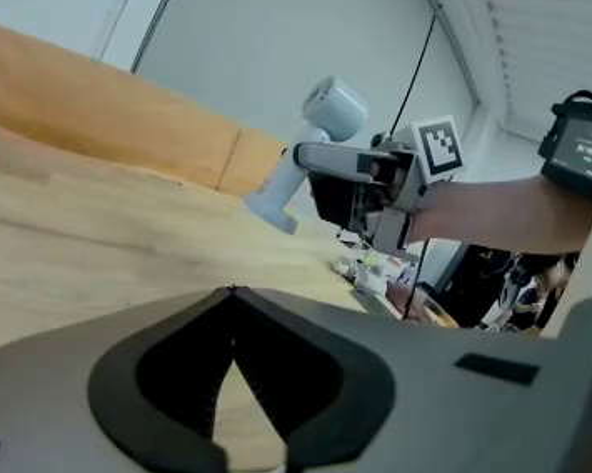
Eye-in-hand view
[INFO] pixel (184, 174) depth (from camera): 792 mm
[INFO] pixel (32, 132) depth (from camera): 407 mm
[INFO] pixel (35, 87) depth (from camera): 351 mm
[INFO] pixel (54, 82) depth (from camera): 378 mm
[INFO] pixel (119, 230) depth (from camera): 381 mm
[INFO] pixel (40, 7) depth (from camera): 257 mm
